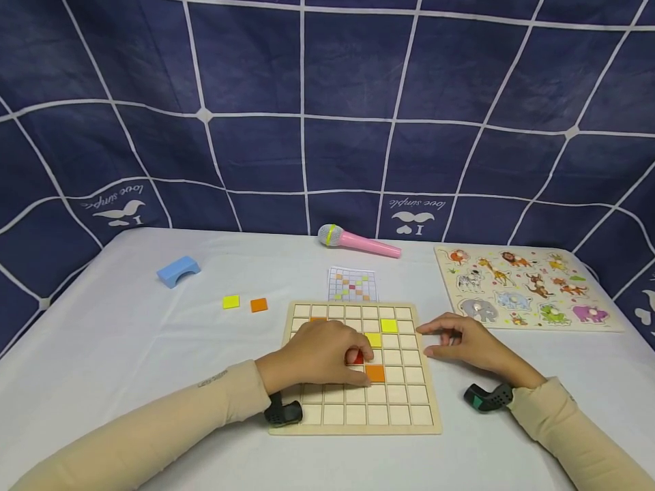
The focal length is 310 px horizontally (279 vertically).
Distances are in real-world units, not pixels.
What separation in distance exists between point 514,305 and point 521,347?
99 mm

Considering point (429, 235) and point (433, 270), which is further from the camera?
point (429, 235)

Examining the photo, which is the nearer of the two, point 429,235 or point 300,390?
point 300,390

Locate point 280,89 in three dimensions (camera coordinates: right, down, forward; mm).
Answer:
(-73, -274, 503)

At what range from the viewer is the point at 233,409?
0.337 m

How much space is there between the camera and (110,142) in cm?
57.1

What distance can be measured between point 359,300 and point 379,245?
15.1 centimetres

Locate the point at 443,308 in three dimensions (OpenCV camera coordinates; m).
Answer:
(0.207, 0.125, 0.545)

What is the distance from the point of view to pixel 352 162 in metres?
0.581

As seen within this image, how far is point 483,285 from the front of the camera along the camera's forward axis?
1.926ft

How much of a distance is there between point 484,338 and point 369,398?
0.188m

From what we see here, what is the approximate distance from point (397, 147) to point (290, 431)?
0.511m

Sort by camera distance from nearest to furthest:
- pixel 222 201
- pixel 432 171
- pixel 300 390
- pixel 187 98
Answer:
pixel 300 390 → pixel 187 98 → pixel 432 171 → pixel 222 201

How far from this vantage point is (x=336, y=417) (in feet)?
1.340

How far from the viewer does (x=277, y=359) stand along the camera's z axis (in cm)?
37.5

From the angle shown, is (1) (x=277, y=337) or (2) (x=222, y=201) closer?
(1) (x=277, y=337)

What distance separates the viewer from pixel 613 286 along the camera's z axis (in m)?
0.566

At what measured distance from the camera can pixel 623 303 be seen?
0.540 m

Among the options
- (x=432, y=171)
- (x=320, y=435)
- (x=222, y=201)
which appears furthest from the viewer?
(x=222, y=201)

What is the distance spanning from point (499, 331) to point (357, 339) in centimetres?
27.0

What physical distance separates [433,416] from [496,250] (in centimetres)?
42.5

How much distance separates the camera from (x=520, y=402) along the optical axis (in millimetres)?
378

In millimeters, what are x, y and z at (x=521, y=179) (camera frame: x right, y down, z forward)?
(364, -137, 561)
